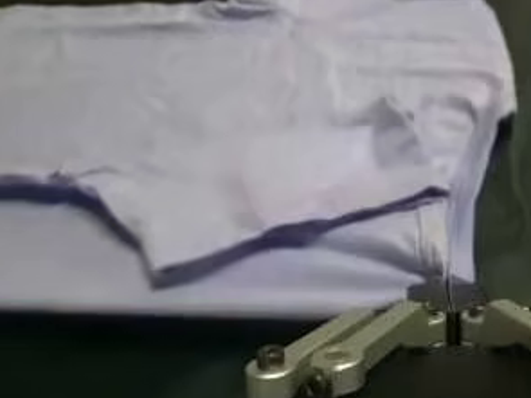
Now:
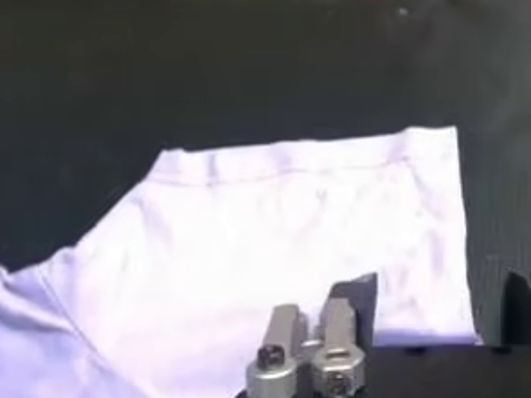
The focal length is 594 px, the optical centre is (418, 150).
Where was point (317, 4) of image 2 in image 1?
out of view
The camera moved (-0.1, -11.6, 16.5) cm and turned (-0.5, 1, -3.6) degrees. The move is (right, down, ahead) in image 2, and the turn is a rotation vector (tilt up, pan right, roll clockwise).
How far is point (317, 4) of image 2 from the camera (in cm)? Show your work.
Match in image 1: out of view, so can't triangulate
Depth ≈ 40.6 cm
